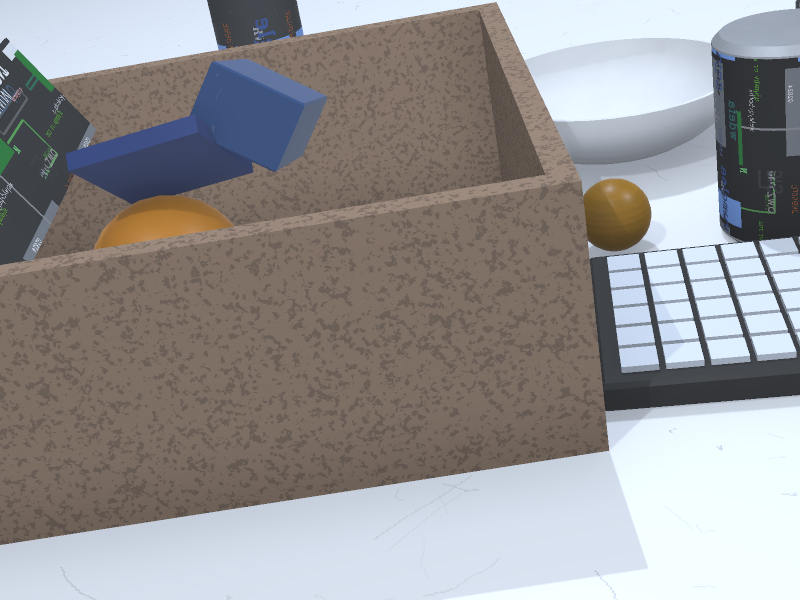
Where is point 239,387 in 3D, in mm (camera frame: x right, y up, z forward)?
(-64, -35, 469)

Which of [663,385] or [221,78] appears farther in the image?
[221,78]

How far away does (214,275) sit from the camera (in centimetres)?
44.7

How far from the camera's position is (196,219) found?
1.928ft

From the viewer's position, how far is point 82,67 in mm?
1260

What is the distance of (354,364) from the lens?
466 millimetres

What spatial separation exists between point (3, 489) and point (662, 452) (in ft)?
0.886

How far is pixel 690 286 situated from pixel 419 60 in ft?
0.754

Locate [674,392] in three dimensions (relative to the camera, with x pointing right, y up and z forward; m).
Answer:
(0.117, -0.039, 0.503)

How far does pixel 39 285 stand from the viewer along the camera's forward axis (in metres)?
0.446

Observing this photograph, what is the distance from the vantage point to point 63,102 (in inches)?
26.27

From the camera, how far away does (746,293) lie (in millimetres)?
552

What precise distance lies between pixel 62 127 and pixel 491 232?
0.308 metres

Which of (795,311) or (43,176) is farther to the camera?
(43,176)

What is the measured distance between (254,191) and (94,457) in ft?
0.956

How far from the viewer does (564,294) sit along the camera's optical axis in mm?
455

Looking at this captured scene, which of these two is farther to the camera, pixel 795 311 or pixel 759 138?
pixel 759 138
